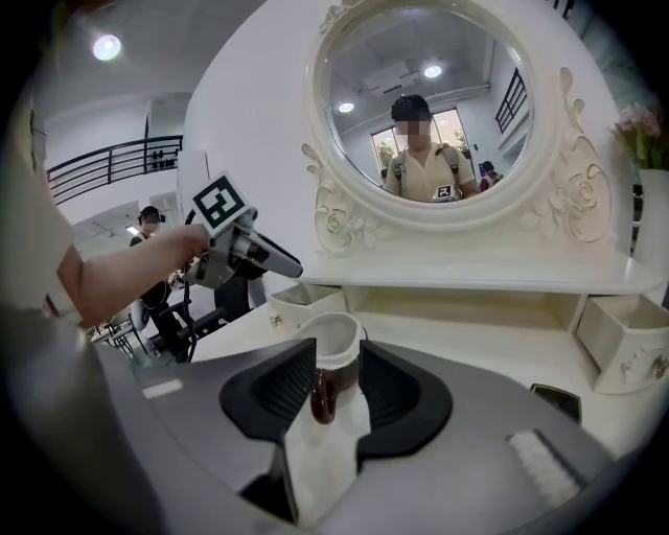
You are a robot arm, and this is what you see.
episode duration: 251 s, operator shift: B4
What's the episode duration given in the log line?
251 s
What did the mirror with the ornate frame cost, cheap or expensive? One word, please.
Unknown
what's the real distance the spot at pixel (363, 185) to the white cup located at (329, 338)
29.4 cm
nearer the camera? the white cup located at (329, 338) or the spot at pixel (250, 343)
The white cup located at (329, 338)
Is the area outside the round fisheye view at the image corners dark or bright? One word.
Dark
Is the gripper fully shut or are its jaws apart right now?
Open, jaws apart
